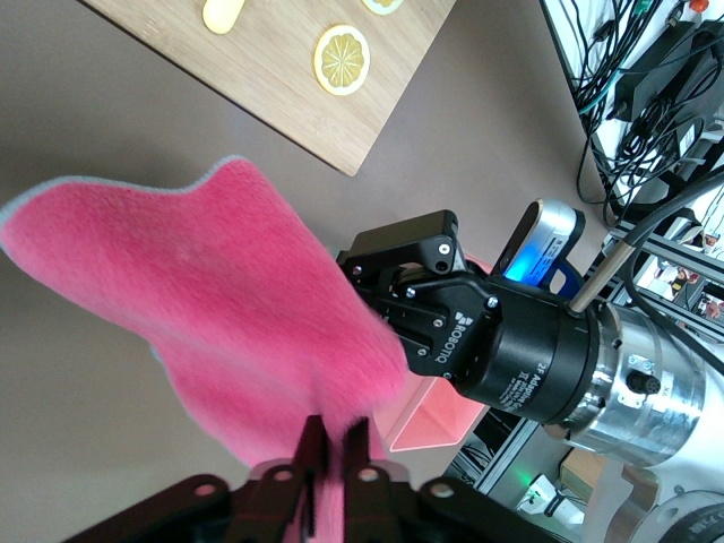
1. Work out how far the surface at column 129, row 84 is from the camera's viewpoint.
About 0.305 meters.
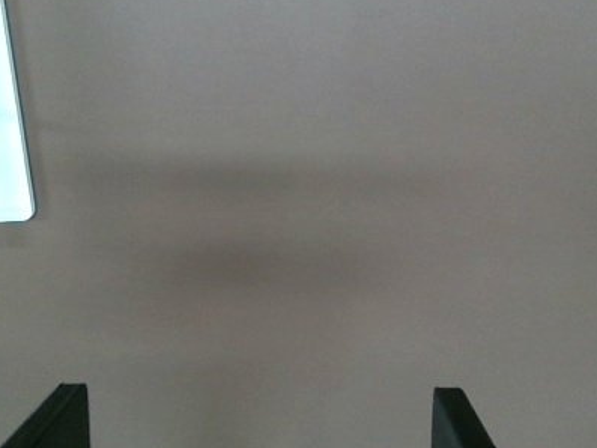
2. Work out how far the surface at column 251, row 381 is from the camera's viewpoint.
About 0.635 meters.
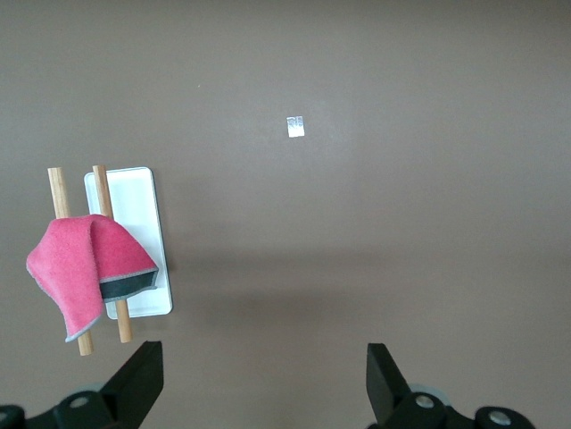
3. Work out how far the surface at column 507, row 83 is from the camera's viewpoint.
About 0.523 meters.
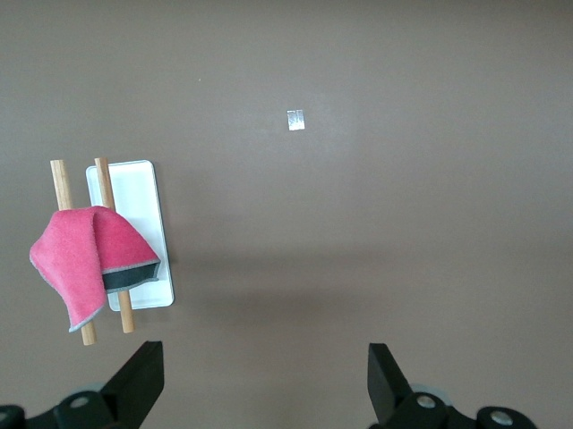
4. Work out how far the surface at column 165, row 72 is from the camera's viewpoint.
About 0.532 meters.
